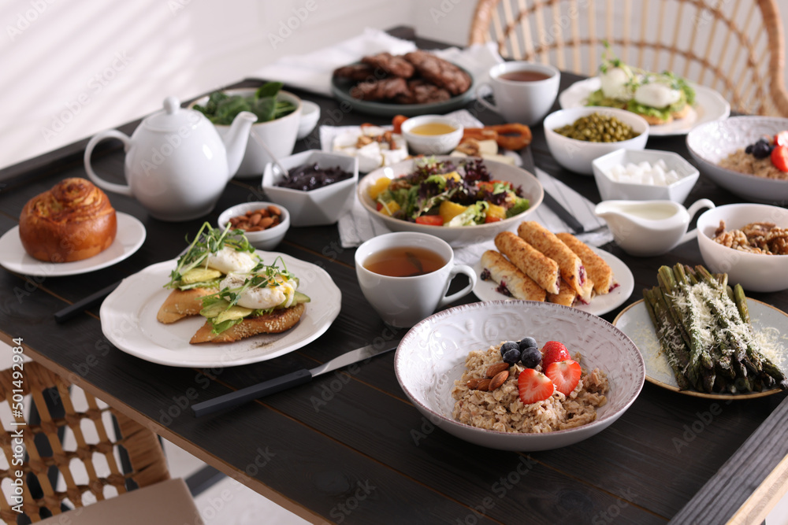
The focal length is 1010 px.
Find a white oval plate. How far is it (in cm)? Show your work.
Pixel: (176, 337)
Edge pixels: (102, 325), (339, 311)
Size in the image = sqrt((339 - 102)^2 + (325 - 311)^2) = 237 px
Actual size ≈ 21.8 cm
Distance from the camera = focal length * actual size / size in the image = 1010 * 21.8 / 237 = 92.9 cm
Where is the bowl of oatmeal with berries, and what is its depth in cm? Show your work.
Pixel: (519, 374)
Edge pixels: (394, 367), (642, 381)
Size in the image = sqrt((642 - 394)^2 + (381 - 367)^2) = 248 px
Actual size ≈ 20.4 cm
Distance from the camera = focal length * actual size / size in the image = 1010 * 20.4 / 248 = 83.1 cm
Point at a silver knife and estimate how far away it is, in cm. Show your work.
Pixel: (284, 381)
Edge pixels: (193, 411), (395, 346)
Size in the image = sqrt((395 - 193)^2 + (411 - 346)^2) = 212 px
Actual size ≈ 18.3 cm
Distance from the camera = focal length * actual size / size in the image = 1010 * 18.3 / 212 = 87.2 cm
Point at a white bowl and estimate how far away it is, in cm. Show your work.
Pixel: (512, 322)
Edge pixels: (394, 360), (644, 364)
Size in the image = sqrt((644 - 394)^2 + (364 - 360)^2) = 250 px
Actual size ≈ 21.3 cm
Distance from the camera = focal length * actual size / size in the image = 1010 * 21.3 / 250 = 86.1 cm
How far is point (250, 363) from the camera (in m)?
0.889
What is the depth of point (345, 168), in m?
1.181
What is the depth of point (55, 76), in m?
2.081
